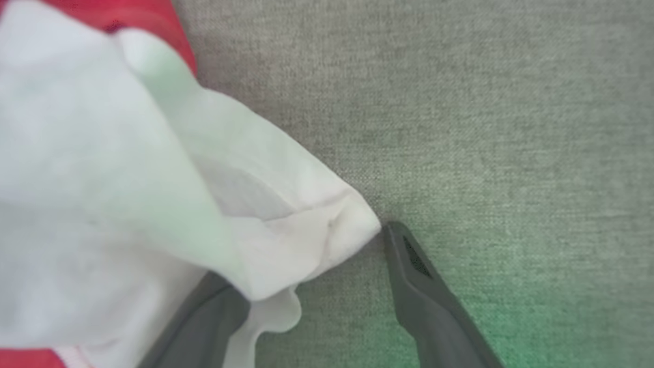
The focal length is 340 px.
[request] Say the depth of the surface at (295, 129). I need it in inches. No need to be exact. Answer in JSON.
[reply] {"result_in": 4}
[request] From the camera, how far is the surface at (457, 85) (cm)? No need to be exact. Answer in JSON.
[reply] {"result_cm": 10}
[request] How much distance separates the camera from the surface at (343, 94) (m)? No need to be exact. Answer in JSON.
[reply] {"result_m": 0.10}
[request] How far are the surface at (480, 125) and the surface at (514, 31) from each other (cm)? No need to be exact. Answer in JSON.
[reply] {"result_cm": 3}
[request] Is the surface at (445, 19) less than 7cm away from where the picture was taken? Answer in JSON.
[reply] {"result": false}
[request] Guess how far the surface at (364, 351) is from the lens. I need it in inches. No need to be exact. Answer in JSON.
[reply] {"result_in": 4}
